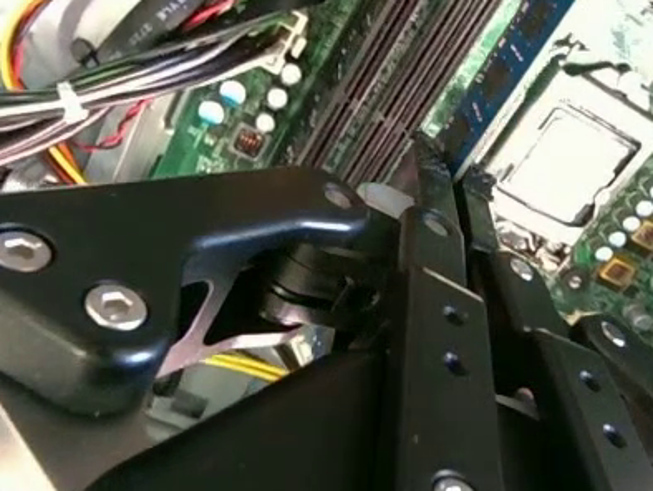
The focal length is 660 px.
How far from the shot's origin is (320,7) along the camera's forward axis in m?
0.18

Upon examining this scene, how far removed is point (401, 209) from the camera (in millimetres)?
133

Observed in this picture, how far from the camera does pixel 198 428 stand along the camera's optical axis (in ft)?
0.23

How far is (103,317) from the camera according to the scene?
2.81 inches

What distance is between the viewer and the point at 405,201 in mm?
137

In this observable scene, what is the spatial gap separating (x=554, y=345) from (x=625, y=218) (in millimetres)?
150

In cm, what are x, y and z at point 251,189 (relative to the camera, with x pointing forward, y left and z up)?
(10.5, 1.2, 0.9)

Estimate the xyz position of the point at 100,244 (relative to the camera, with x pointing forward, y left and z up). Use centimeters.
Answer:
(8.1, 2.7, 0.0)

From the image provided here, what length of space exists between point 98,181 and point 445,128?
0.406 ft

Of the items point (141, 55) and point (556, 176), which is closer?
point (141, 55)

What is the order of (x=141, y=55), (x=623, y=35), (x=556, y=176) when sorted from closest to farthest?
(x=141, y=55)
(x=623, y=35)
(x=556, y=176)

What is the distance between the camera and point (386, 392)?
79mm

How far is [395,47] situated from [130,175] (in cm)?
10.2

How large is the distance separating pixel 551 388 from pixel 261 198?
2.04 inches

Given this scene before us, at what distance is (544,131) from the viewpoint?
0.676ft

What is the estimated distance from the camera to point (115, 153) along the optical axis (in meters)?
0.23

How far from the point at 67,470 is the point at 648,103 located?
0.20m

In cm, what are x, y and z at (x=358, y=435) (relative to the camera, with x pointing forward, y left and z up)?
(7.5, -0.4, -2.2)

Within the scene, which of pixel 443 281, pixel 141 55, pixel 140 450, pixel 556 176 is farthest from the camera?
pixel 556 176

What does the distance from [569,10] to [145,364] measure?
120 mm

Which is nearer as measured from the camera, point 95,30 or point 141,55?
point 141,55

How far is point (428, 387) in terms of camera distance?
0.250 ft
